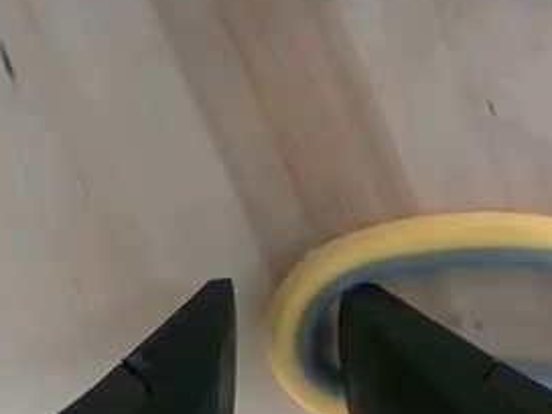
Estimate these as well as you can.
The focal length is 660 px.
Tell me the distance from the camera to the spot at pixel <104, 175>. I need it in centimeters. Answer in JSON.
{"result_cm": 10.7}
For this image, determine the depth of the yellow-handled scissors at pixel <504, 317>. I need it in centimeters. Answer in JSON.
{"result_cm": 10.8}
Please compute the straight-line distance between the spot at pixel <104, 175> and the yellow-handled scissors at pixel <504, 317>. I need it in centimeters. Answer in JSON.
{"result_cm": 6.8}
